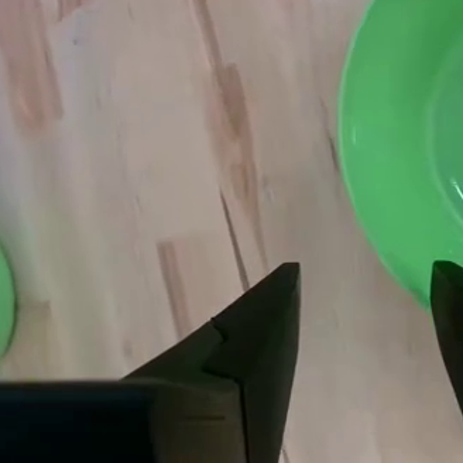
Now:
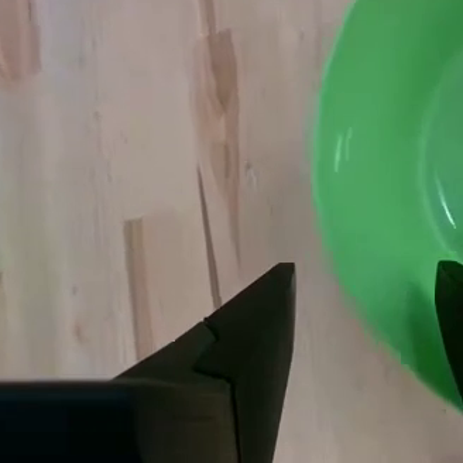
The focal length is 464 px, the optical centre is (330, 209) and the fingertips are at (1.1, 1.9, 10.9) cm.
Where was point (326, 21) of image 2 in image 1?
[320, 49]
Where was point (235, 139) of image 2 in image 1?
[250, 159]
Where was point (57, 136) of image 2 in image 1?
[86, 173]
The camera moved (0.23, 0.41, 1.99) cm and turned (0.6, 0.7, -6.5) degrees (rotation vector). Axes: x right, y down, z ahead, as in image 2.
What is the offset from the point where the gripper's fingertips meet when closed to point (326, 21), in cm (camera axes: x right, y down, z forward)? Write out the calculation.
Match in image 1: (320, 49)
Lens distortion: small
Corrected for the turn = (320, 49) rotated by (-0.6, -0.7, 6.5) degrees = (332, 54)
Shift in y = 54 - 21 = 33 px
Pixels from centre = 54 - 209 = -155 px
Depth = (focal length × move down - pixels from centre × move ahead) / shift = (464 × 0.41 - (-155) × 1.99) / 33 = (190.24 - (-308.45)) / 33 = 498.69 / 33 = 15.1 cm
Right of the camera = (x - centre x) × depth / focal length = (326 - 330) × 15.1 / 464 = -0.1 cm
Down from the camera = (y - centre y) × depth / focal length = (21 - 209) × 15.1 / 464 = -6.1 cm
Offset = (right, down, depth) - fingertips = (-0.1, -6.1, 15.1) - (1.1, 1.9, 10.9) = (-1.2, -8.0, 4.2) cm
Would closing now pinch that exact spot? no
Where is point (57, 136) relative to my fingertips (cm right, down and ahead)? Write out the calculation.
Match in image 1: (86, 173)
Lens distortion: small
Corrected for the turn = (86, 173) rotated by (-0.6, -0.7, 6.5) degrees = (84, 150)
Shift in x = 84 - 57 = 27 px
Pixels from centre = 84 - 330 = -246 px
Depth = (focal length × move right - pixels from centre × move ahead) / shift = (464 × 0.23 - (-246) × 1.99) / 27 = (106.72 - (-489.54)) / 27 = 596.26 / 27 = 22.1 cm
Right of the camera ≈ -13.2 cm
Down from the camera ≈ -3.5 cm
Offset = (right, down, depth) - fingertips = (-13.2, -3.5, 22.1) - (1.1, 1.9, 10.9) = (-14.3, -5.4, 11.2) cm
Would closing now pinch that exact spot? no
